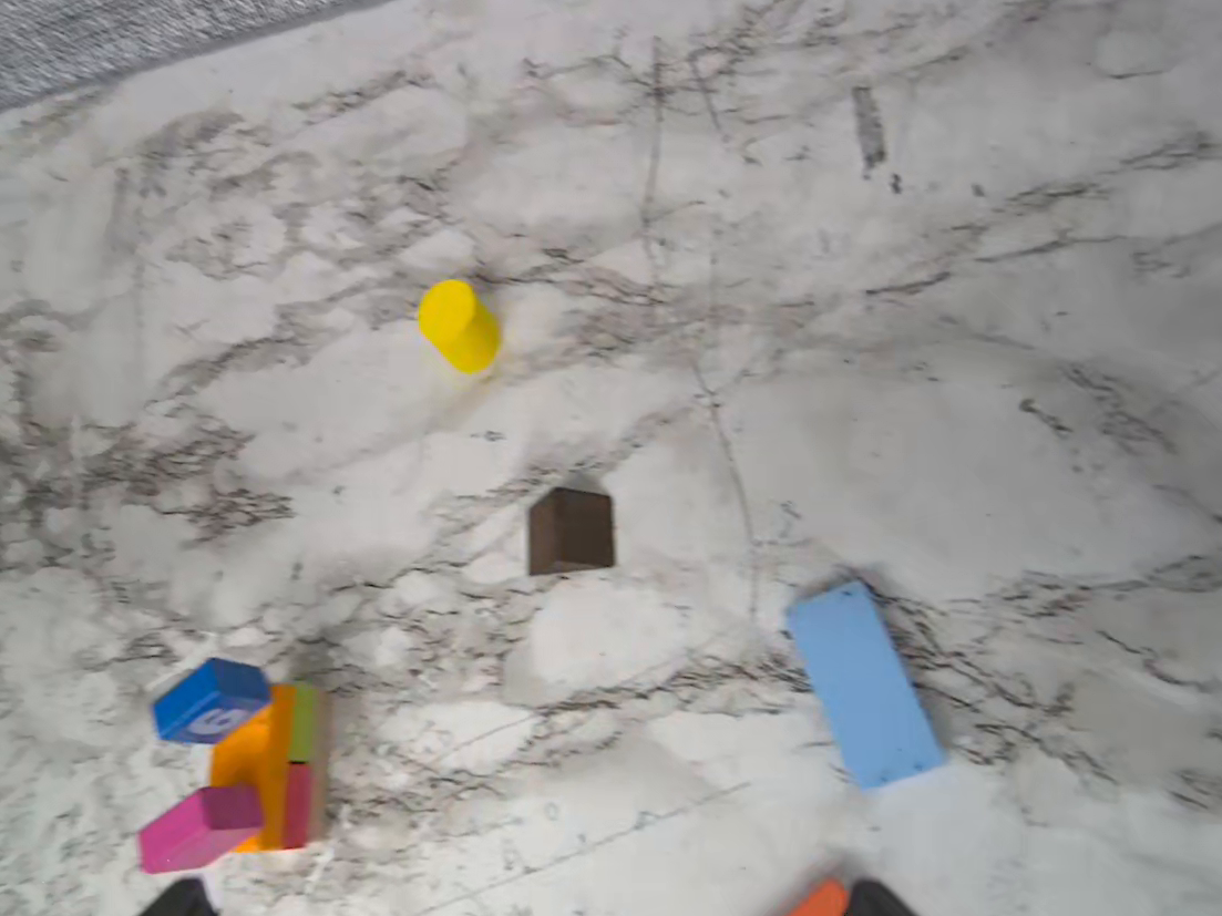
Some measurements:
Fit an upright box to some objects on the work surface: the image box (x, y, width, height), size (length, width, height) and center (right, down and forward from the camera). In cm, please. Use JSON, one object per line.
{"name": "brown cube", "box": [528, 488, 87, 88], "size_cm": [3.4, 3.0, 1.9], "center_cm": [-1.8, 3.0, 30.5]}
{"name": "yellow cylinder", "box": [418, 279, 83, 94], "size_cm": [2.9, 2.9, 3.0], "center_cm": [-6.8, -5.4, 34.8]}

